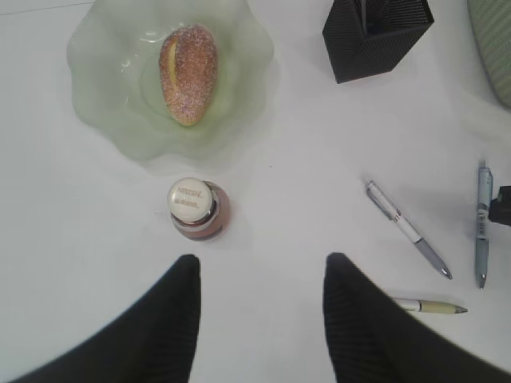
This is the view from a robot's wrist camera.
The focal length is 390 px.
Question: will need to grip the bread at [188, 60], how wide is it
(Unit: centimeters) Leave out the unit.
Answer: 5.9

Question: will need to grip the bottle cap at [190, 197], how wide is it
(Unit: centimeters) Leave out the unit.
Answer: 3.2

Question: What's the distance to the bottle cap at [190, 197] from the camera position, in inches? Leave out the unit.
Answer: 11.3

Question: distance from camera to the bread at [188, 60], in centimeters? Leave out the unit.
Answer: 41.1

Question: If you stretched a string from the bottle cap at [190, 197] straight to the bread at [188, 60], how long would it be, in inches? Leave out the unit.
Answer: 7.4

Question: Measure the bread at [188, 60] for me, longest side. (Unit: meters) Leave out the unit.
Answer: 0.108

